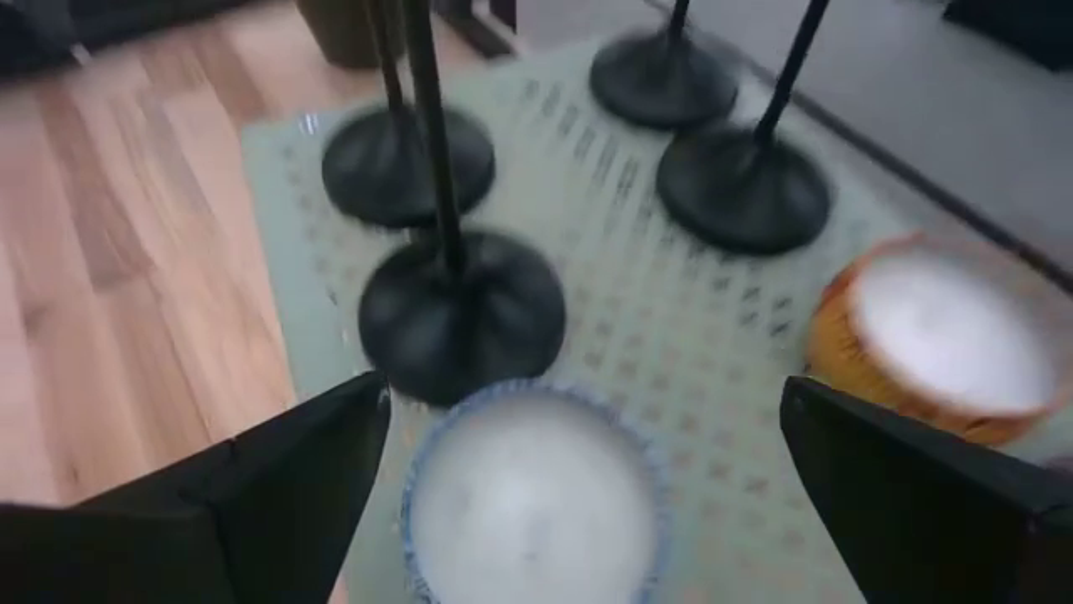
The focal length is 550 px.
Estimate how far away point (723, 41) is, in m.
2.11
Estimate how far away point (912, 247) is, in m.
0.17
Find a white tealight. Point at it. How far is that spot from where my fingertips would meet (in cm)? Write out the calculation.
Where the fingertips would meet: at (589, 395), depth ≈ 10.9 cm
White tealight: at (528, 487), depth ≈ 13.1 cm
Ahead = object depth - fingertip depth = 13.1 - 10.9 = 2.2 cm
Right of the fingertips ≈ -1.2 cm
Down from the fingertips ≈ 2.6 cm
Total distance = √(ahead² + right² + down²) = √(2.2² + (-1.2)² + 2.6²) = 3.6 cm
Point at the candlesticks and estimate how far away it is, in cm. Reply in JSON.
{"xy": [461, 311], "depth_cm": 16.7}
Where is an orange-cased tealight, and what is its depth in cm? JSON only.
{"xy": [939, 336], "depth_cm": 15.9}
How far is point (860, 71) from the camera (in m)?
2.00
